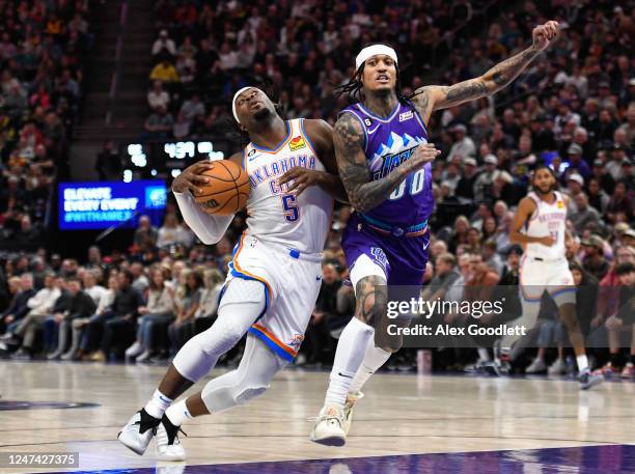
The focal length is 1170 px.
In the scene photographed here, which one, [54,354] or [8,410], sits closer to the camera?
[8,410]

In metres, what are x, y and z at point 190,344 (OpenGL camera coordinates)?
(-0.63, -0.54, -5.83)

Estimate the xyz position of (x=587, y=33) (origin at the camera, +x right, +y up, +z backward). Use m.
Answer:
(4.43, 3.33, -19.19)

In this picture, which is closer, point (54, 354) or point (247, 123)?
point (247, 123)

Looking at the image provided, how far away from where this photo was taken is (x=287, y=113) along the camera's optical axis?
22281 mm

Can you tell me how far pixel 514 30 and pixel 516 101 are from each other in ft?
8.32

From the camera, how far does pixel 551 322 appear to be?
12.9 m

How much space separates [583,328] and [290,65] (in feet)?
42.3

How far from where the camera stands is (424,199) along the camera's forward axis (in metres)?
6.40

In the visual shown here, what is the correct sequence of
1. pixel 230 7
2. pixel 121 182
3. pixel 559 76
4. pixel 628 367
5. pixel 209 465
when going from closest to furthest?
pixel 209 465, pixel 628 367, pixel 559 76, pixel 121 182, pixel 230 7

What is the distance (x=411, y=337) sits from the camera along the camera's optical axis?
1401 cm

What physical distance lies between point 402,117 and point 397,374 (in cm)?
770

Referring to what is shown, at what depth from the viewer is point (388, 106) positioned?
638cm

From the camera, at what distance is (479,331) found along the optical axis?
13.4 m

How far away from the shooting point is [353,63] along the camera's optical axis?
21922 millimetres

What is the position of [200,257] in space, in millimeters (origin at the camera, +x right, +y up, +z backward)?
(-1772, -315, -17781)

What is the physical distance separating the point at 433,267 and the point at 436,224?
2.41 m

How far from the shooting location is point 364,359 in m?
6.82

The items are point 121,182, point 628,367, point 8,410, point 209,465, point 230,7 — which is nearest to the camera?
point 209,465

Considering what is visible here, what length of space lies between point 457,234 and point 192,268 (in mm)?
4087

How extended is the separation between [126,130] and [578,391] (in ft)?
53.9

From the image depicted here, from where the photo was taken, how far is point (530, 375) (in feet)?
42.9

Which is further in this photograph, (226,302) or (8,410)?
(8,410)
